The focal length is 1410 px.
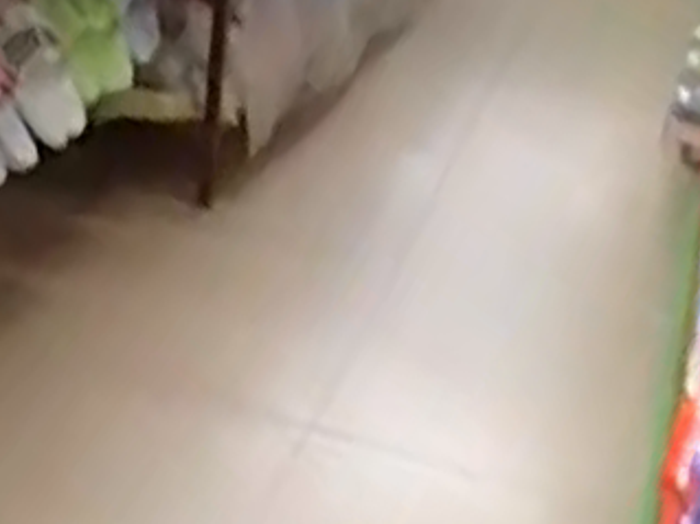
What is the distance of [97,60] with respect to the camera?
8.018 ft

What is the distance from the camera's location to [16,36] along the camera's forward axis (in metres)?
2.347

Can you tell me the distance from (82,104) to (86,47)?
5.05 inches

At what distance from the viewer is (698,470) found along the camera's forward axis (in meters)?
1.924

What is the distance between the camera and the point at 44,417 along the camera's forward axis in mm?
2390

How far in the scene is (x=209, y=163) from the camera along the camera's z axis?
2.851 metres

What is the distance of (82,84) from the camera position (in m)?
2.432

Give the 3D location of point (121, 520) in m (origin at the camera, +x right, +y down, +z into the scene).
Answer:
(-0.374, 0.425, 2.309)

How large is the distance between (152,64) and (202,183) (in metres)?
0.294

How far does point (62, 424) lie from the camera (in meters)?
2.408

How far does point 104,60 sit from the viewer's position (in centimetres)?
245.2

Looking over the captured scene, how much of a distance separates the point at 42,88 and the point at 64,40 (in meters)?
0.145

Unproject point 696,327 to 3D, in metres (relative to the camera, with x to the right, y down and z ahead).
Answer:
(0.565, 0.106, 2.376)

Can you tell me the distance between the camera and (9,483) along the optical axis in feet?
7.426

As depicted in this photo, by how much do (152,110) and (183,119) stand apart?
92 millimetres

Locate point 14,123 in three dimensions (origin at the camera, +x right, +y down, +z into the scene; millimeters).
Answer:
(-543, -224, 2244)
